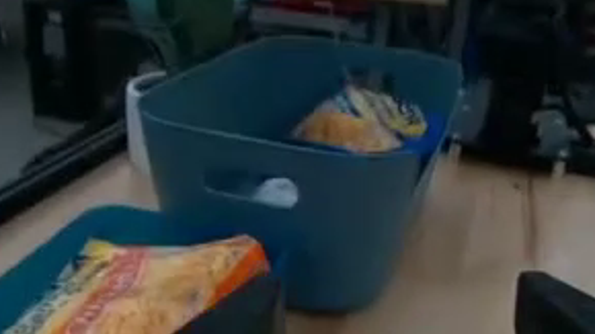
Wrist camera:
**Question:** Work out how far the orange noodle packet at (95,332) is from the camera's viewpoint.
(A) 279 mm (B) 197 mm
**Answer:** (A) 279 mm

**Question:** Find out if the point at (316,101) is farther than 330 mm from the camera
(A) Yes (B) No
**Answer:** (A) Yes

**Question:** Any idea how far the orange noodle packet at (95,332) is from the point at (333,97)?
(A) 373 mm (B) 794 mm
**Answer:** (A) 373 mm

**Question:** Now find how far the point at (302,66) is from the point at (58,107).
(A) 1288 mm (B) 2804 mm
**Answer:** (B) 2804 mm

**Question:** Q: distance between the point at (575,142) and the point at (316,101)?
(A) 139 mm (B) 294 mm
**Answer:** (B) 294 mm

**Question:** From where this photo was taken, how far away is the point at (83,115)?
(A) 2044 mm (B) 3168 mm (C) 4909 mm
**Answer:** (B) 3168 mm

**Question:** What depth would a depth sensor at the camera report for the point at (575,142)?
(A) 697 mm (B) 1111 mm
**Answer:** (A) 697 mm

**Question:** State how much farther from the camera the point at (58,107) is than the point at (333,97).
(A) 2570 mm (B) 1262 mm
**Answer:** (A) 2570 mm

